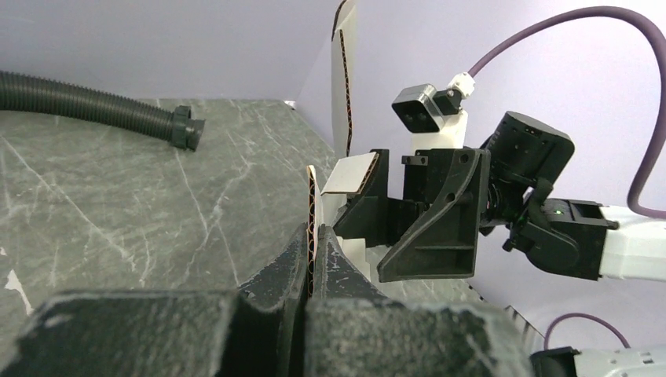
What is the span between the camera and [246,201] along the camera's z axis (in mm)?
543

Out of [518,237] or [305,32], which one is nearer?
[518,237]

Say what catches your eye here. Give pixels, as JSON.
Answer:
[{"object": "box", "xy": [350, 174]}]

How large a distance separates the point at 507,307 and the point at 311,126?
0.600 meters

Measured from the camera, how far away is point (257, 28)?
66.6cm

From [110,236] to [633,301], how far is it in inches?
31.86

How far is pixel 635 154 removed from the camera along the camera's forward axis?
0.534 metres

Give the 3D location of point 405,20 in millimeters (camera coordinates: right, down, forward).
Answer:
(154, -356, 706)

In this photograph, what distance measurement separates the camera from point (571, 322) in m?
0.640

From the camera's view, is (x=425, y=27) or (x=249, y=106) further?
(x=249, y=106)

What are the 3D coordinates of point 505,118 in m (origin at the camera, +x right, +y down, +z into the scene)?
(0.168, -0.070, 0.328)

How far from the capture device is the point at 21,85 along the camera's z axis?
43.4 cm

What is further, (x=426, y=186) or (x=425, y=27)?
(x=425, y=27)

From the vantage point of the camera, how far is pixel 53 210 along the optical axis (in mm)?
378

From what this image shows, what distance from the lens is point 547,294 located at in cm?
65.6

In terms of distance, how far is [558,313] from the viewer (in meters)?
0.651

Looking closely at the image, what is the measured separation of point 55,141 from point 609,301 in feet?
2.994

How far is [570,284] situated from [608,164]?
23.1 cm
